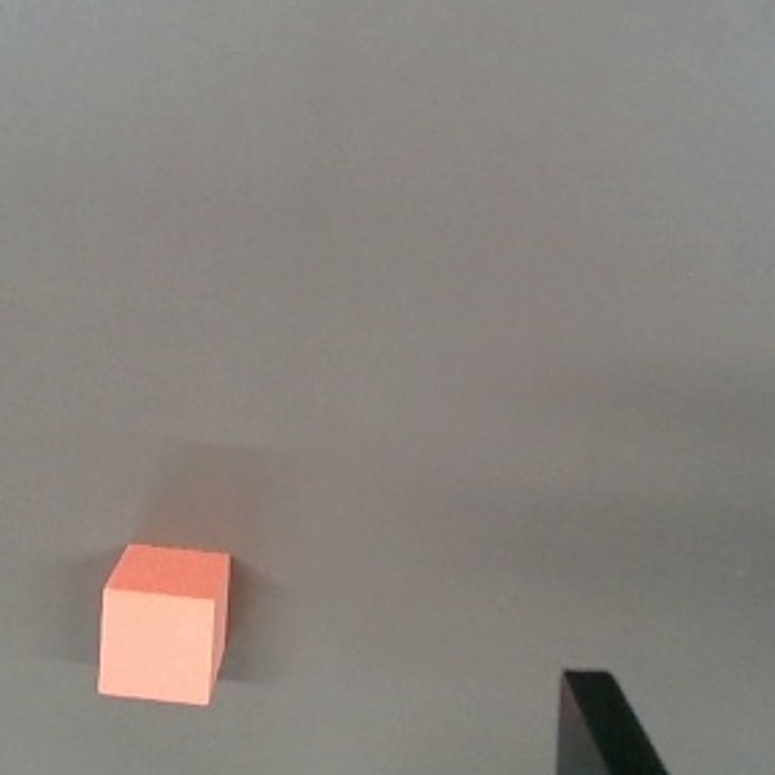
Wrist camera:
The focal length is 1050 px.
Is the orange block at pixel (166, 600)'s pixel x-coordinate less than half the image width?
yes

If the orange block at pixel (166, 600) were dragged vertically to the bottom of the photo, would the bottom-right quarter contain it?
no

